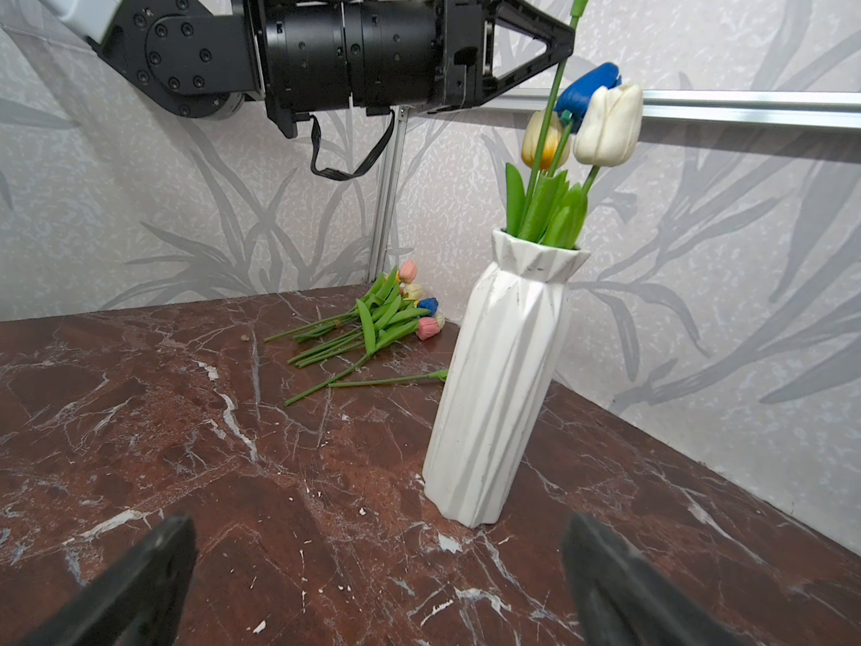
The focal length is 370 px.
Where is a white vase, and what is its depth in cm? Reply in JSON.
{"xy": [512, 335], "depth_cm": 28.0}
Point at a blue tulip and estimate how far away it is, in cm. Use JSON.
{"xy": [604, 77], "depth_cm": 25.1}
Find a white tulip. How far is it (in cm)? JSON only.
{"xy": [607, 137], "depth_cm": 22.8}
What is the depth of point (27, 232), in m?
0.558
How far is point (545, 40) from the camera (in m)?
0.256
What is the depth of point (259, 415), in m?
0.425
